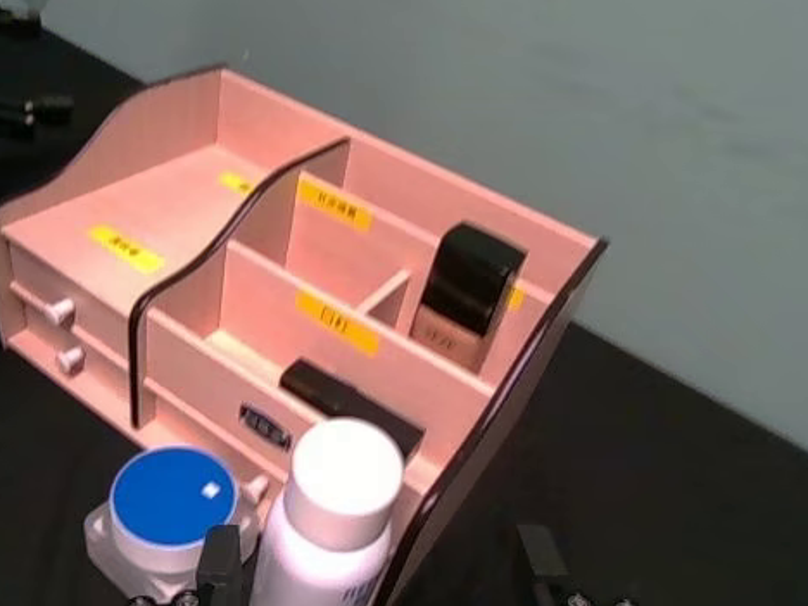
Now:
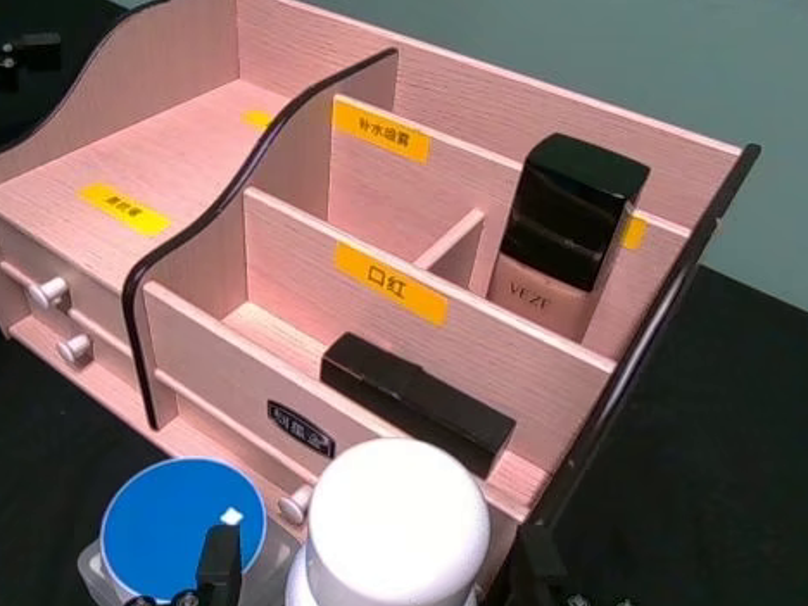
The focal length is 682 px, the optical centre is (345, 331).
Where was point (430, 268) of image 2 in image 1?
[368, 313]
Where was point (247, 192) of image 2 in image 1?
[229, 244]
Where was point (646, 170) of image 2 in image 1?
[526, 252]
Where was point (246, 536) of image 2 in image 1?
[221, 506]
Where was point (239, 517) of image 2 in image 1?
[216, 490]
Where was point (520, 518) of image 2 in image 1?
[423, 493]
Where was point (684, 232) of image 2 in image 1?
[548, 299]
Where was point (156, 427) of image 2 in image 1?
[137, 426]
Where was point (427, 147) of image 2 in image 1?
[369, 220]
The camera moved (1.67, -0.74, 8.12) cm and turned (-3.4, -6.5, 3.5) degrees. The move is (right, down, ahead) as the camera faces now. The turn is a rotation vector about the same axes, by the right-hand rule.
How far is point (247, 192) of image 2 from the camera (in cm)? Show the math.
Same point in image 1: (229, 244)
Lens distortion: small
With the camera's turn undone = (229, 244) rotated by (3.4, 6.5, -3.5) degrees = (300, 209)
Disparity in x = 300 - 247 = 53 px
Pixels from centre = 300 - 345 = -45 px
Depth = (focal length * move right - pixels from centre * move ahead) / disparity = (682 * 1.67 - (-45) * 8.12) / 53 = (1138.94 - (-365.4)) / 53 = 1504.34 / 53 = 28.4 cm
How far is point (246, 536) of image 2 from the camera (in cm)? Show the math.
Same point in image 1: (221, 506)
Lens distortion: small
With the camera's turn undone = (221, 506) rotated by (3.4, 6.5, -3.5) degrees = (310, 466)
Disparity in y = 466 - 536 = -70 px
Pixels from centre = 466 - 331 = 135 px
Depth = (focal length * move down - pixels from centre * move ahead) / disparity = (682 * (-0.74) - 135 * 8.12) / (-70) = (-504.68 - 1096.2) / (-70) = -1600.88 / (-70) = 22.9 cm
